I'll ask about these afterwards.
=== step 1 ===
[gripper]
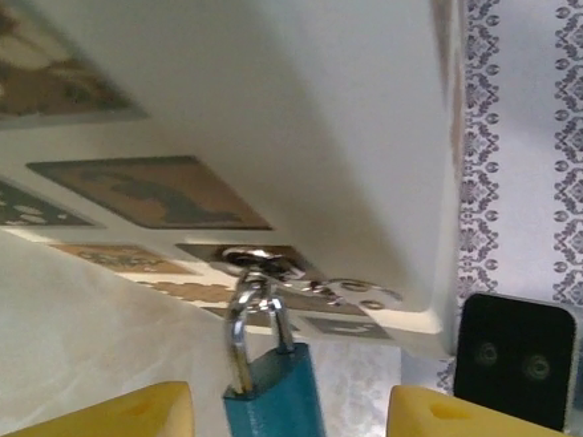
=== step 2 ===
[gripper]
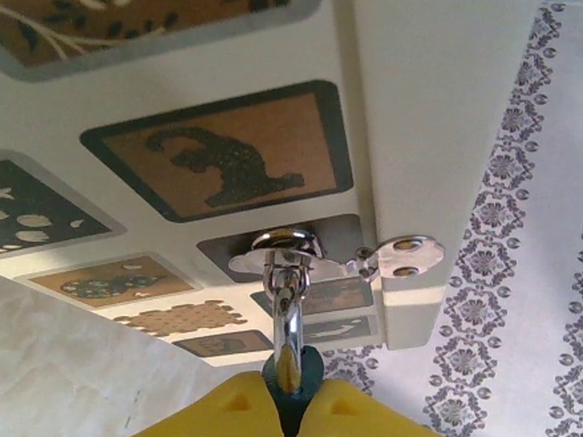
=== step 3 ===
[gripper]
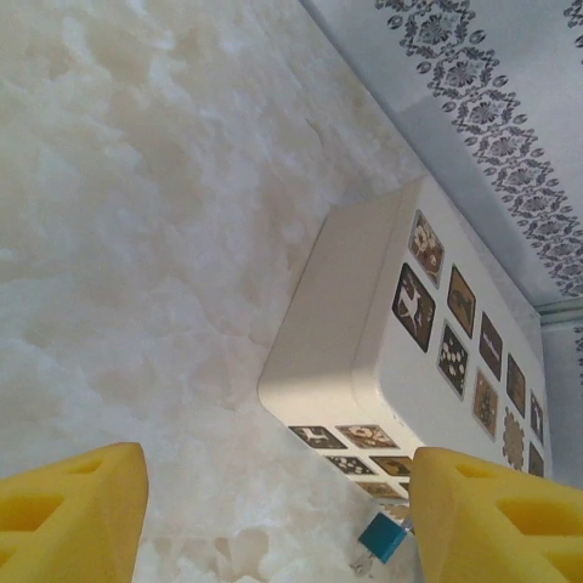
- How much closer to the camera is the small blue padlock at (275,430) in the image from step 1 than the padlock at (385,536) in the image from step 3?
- 20.9 centimetres
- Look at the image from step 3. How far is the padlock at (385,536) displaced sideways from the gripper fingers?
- right 7.1 centimetres
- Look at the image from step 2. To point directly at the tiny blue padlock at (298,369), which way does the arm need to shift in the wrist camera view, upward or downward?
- up
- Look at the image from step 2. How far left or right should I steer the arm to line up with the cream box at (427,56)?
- right 1.4 centimetres
